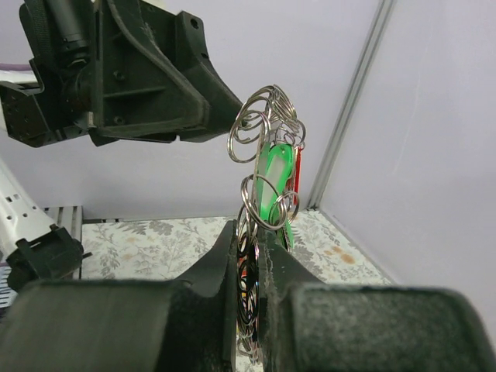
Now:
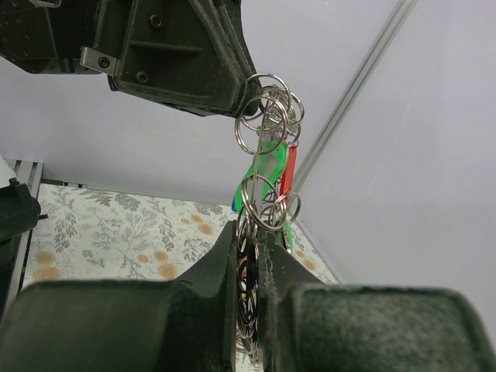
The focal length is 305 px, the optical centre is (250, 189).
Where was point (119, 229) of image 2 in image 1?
[157, 254]
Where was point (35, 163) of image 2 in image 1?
[75, 207]
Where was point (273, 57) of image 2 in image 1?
[273, 64]
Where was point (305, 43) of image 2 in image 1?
[301, 43]
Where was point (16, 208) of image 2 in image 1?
[62, 251]
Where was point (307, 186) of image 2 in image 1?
[332, 181]
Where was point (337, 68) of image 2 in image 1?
[339, 59]
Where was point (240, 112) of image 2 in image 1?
moved
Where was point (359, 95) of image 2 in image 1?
[367, 81]
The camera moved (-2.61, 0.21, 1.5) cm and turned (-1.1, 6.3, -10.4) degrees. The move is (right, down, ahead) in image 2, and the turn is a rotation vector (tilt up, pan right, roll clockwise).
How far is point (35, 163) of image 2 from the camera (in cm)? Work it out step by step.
Match in image 1: (75, 207)
Lens distortion: small
Corrected for the turn = (75, 207) rotated by (1.1, -6.3, 10.4) degrees = (27, 165)
Shift in x = 27 - 35 = -8 px, too small to triangulate
Depth by eye ≈ 68.5 cm
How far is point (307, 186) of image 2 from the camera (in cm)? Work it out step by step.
Match in image 1: (332, 181)
Lens distortion: small
Corrected for the turn = (332, 181) rotated by (1.1, -6.3, 10.4) degrees = (298, 187)
Shift in x = 298 - 307 = -9 px, too small to triangulate
Depth by eye ≈ 102.5 cm
